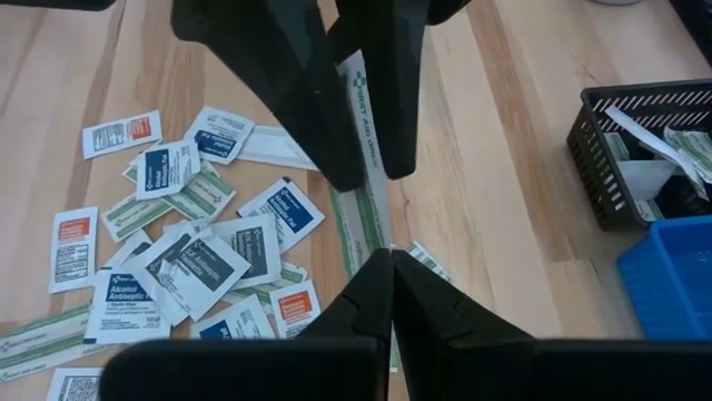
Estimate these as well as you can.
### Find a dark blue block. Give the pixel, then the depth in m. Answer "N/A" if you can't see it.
N/A

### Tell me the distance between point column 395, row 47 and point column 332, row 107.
0.031 m

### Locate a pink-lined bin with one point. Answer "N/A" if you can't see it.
N/A

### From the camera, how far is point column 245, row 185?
0.293 m

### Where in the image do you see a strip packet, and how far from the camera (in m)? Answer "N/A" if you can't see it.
column 383, row 241, 0.114 m

